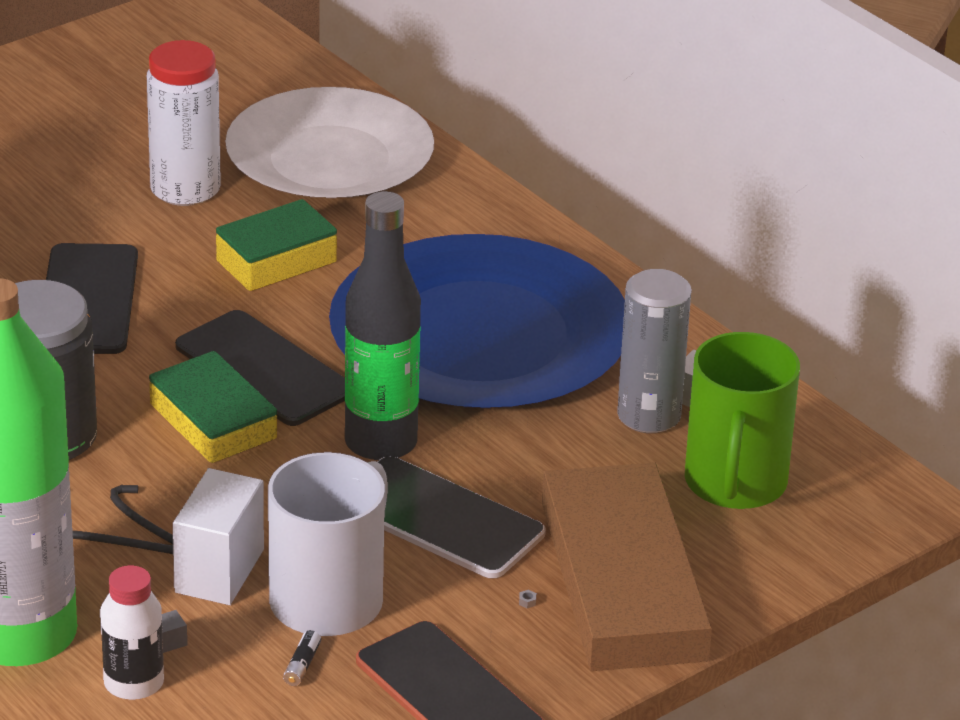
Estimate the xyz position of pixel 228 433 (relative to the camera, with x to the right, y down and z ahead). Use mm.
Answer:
(-203, 59, 2677)

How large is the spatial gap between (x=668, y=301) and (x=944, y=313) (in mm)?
307

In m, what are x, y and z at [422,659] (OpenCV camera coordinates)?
(-0.043, 0.225, 2.483)

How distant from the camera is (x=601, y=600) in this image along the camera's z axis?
2506 millimetres

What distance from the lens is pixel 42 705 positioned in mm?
2441

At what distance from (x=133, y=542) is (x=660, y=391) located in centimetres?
45.0

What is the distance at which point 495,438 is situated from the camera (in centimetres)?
272.3

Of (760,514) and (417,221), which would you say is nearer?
(760,514)

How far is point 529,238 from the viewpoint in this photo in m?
2.966

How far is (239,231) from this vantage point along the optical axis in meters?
2.896

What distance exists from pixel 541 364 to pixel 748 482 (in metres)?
0.247

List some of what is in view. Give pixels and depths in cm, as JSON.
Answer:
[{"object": "nut", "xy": [527, 599], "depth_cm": 254.6}, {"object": "bottle", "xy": [132, 635], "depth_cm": 241.3}]

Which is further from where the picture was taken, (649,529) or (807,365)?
(807,365)

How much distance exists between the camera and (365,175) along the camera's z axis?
119.49 inches

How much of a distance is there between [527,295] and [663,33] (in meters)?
0.303

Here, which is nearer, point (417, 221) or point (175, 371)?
point (175, 371)

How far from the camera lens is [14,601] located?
243.9 cm

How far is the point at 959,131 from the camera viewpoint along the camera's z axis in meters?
2.742
